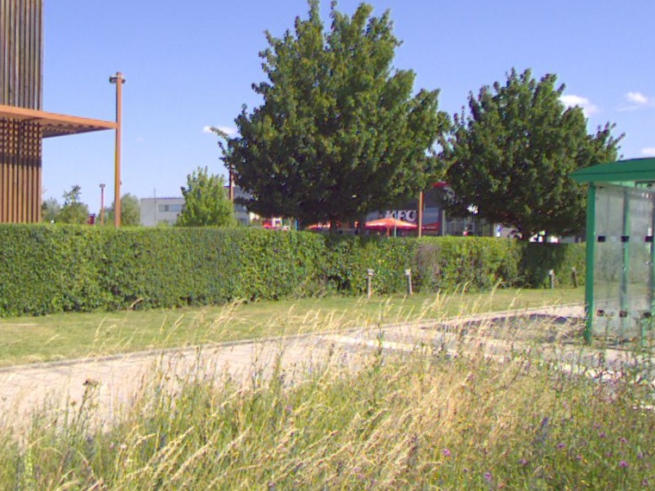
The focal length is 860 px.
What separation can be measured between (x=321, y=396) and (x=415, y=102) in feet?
50.7

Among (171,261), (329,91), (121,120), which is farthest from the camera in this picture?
(121,120)

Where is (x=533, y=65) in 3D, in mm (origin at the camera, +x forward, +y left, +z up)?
(29409, -6298, 5491)

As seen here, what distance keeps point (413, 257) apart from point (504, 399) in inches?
619

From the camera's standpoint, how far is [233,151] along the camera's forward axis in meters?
19.9

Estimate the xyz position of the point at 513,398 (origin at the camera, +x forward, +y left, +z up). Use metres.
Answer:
(6.11, -1.20, -0.99)

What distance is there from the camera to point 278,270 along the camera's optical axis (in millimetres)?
17538

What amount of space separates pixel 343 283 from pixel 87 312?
305 inches

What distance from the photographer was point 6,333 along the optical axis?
10352mm

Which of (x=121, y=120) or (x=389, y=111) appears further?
(x=121, y=120)

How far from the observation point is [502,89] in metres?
28.6

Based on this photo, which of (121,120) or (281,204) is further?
(121,120)

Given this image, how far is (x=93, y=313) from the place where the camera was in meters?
13.0

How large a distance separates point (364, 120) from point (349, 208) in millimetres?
2679

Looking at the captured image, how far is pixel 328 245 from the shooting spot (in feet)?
62.5

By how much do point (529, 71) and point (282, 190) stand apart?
1231 cm

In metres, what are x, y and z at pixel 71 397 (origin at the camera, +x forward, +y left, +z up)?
(6.84, 2.10, -1.22)

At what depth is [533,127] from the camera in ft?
91.6

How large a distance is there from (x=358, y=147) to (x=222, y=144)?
12.8 feet

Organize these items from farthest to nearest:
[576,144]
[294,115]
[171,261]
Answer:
[576,144]
[294,115]
[171,261]

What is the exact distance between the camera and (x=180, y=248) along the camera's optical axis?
1510cm

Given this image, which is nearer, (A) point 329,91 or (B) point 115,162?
(A) point 329,91

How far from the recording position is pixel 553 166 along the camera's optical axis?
2622 centimetres
